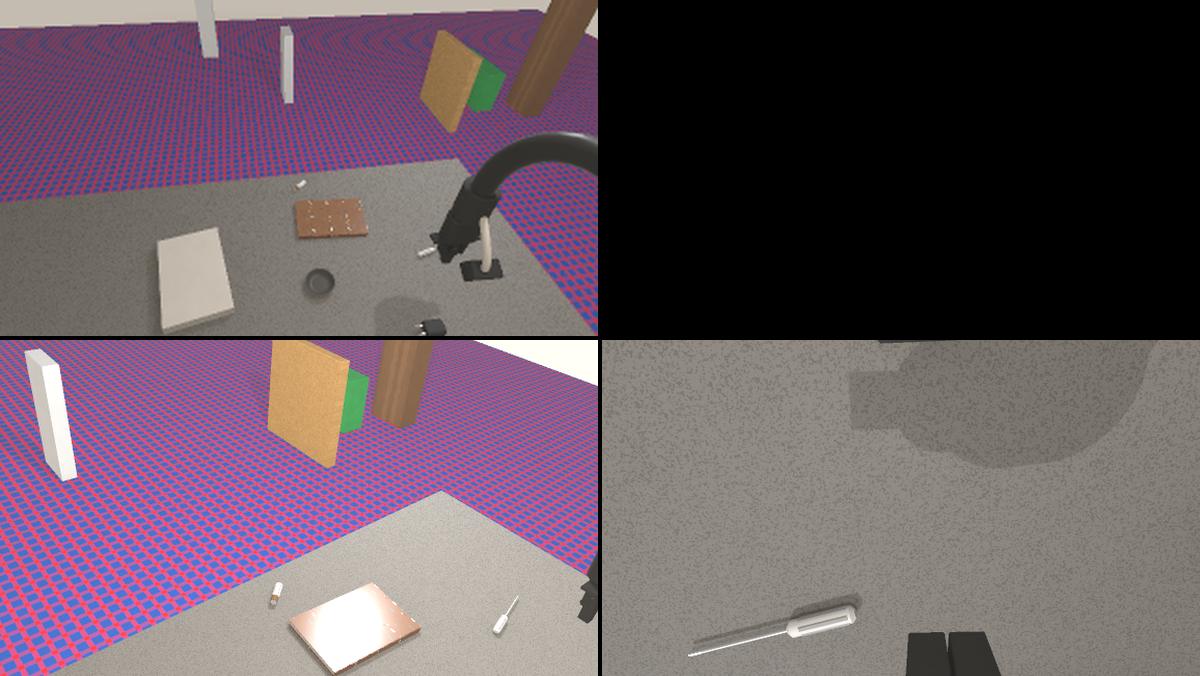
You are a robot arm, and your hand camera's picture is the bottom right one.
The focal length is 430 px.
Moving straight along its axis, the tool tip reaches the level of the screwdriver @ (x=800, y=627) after 17 cm.
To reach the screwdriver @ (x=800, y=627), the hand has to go left.
